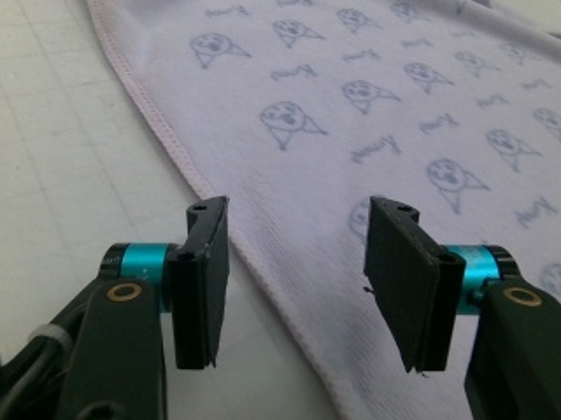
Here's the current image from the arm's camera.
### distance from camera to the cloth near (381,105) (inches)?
Close to 7.6 inches.

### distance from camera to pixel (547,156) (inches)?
Close to 8.1 inches.

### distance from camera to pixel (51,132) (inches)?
Close to 5.1 inches.

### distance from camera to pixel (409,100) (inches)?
Close to 8.1 inches.

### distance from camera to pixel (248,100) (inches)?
Close to 6.7 inches.

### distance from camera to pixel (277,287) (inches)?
Close to 4.6 inches.

